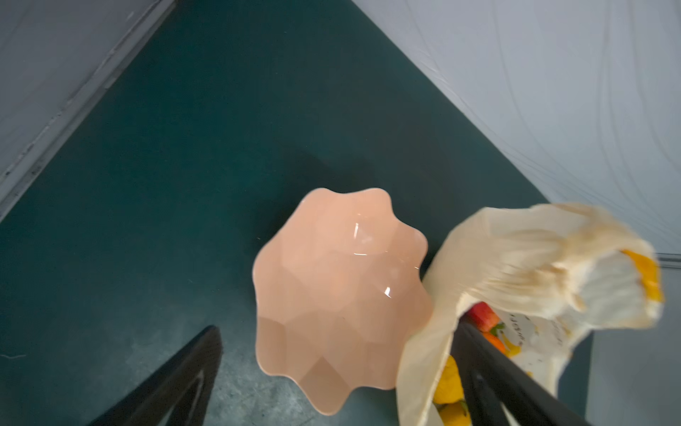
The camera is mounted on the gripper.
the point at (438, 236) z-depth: 44.7 cm
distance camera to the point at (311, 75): 36.5 cm
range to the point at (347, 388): 29.1 cm
